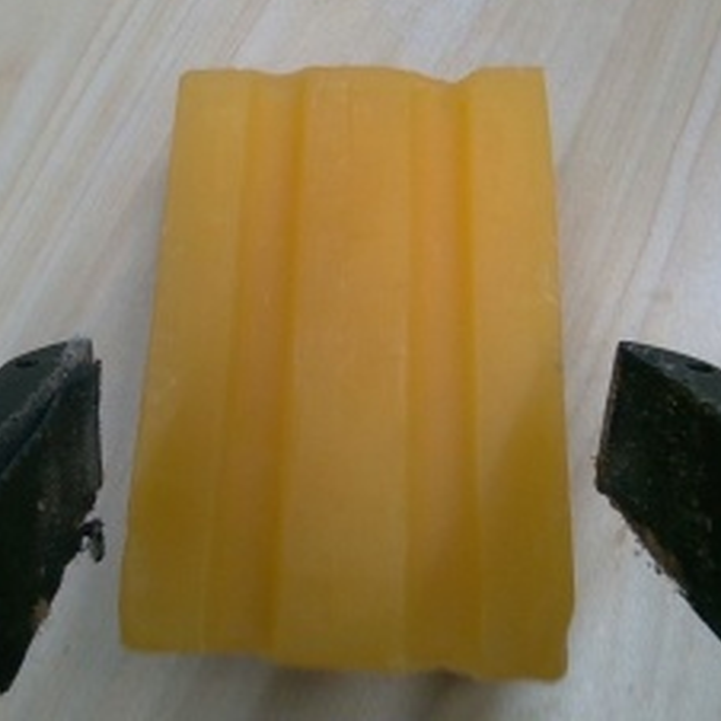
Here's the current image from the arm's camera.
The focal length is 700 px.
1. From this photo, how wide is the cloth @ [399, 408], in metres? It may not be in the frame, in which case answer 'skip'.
skip
